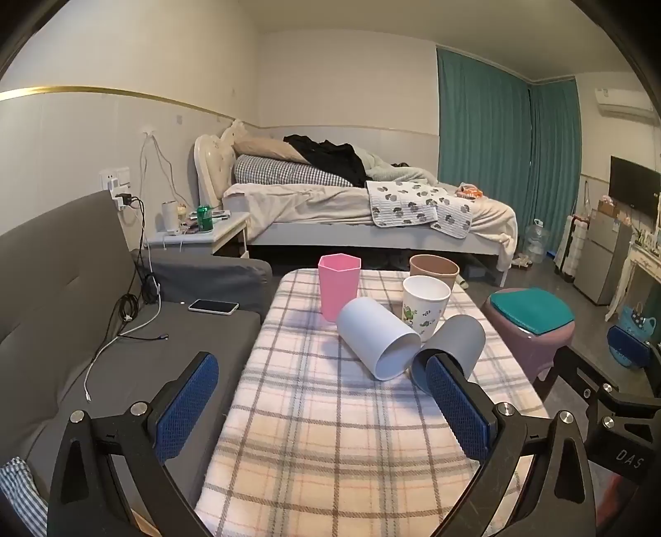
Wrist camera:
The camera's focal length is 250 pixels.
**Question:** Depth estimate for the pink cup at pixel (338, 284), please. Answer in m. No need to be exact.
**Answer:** Roughly 0.37 m.

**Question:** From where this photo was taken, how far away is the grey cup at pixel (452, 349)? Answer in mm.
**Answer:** Roughly 238 mm.

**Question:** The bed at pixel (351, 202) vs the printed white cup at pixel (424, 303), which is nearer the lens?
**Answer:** The printed white cup.

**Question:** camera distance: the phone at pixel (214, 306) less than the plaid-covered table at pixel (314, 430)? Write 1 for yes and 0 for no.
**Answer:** 0

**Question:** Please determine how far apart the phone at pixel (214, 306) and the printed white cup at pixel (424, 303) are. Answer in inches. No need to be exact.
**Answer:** Roughly 27 in.

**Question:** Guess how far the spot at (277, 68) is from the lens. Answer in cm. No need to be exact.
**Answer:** Roughly 214 cm.

